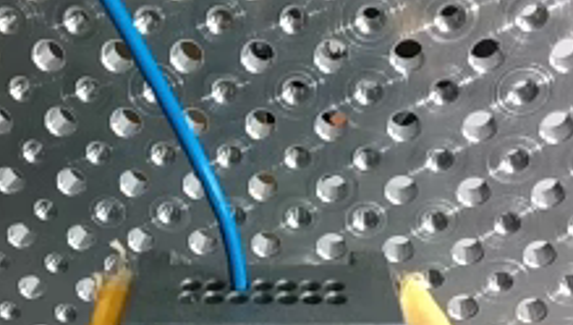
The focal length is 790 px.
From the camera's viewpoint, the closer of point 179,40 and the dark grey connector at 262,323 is the dark grey connector at 262,323.
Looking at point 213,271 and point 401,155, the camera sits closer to point 213,271.
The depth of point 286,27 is 21 cm.
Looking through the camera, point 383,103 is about 22 cm away.
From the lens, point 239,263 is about 12 cm away.
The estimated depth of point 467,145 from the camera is 22 cm.
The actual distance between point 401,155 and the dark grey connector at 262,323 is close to 12 cm.
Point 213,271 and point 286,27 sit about 10 cm from each other.
